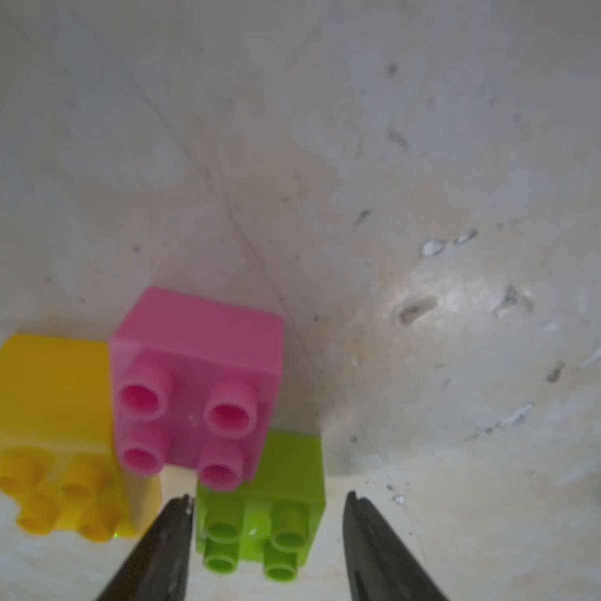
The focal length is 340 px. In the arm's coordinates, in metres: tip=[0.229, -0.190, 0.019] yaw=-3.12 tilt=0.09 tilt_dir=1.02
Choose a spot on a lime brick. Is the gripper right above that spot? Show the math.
Lime brick: at (262, 499)
Where the gripper would land: (260, 509)
Gap right in the picture ≈ 0.000 m
Gap up in the picture ≈ 0.018 m
Picture right, in the arm's axes = (cos(yaw), sin(yaw)) = (cos(-3.12), sin(-3.12)) = (-1.000, -0.022)
Picture up, in the arm's axes = (-sin(yaw), cos(yaw)) = (0.022, -1.000)
Move = gap right × picture right + gap up × picture up = 0.000 × (-1.000, -0.022) + 0.018 × (0.022, -1.000) = (0.000, -0.018) m
Goal = tip + move = (0.229, -0.190) + (0.000, -0.018) = (0.229, -0.208) m
Length of the move = √(0.000² + (-0.018)²) = 0.018 m
Lined up (within 0.02 m)? 0.018 < 0.02, so yes
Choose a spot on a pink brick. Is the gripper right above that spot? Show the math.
Pink brick: at (193, 374)
Where the gripper would land: (260, 509)
Gap right in the picture ≈ -0.012 m
Gap up in the picture ≈ 0.052 m
Picture right, in the arm's axes = (cos(yaw), sin(yaw)) = (cos(-3.12), sin(-3.12)) = (-1.000, -0.022)
Picture up, in the arm's axes = (-sin(yaw), cos(yaw)) = (0.022, -1.000)
Move = gap right × picture right + gap up × picture up = -0.012 × (-1.000, -0.022) + 0.052 × (0.022, -1.000) = (0.013, -0.052) m
Goal = tip + move = (0.229, -0.190) + (0.013, -0.052) = (0.242, -0.242) m
Length of the move = √(0.013² + (-0.052)²) = 0.054 m
Lined up (within 0.02 m)? 0.054 ≥ 0.02, so no
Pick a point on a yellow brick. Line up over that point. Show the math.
Yellow brick: at (48, 410)
Where the gripper would land: (260, 509)
Gap right in the picture ≈ -0.047 m
Gap up in the picture ≈ 0.037 m
Picture right, in the arm's axes = (cos(yaw), sin(yaw)) = (cos(-3.12), sin(-3.12)) = (-1.000, -0.022)
Picture up, in the arm's axes = (-sin(yaw), cos(yaw)) = (0.022, -1.000)
Move = gap right × picture right + gap up × picture up = -0.047 × (-1.000, -0.022) + 0.037 × (0.022, -1.000) = (0.048, -0.036) m
Goal = tip + move = (0.229, -0.190) + (0.048, -0.036) = (0.277, -0.226) m
Length of the move = √(0.048² + (-0.036)²) = 0.060 m
Lined up before moving (within 0.02 m)? 0.060 ≥ 0.02, so no
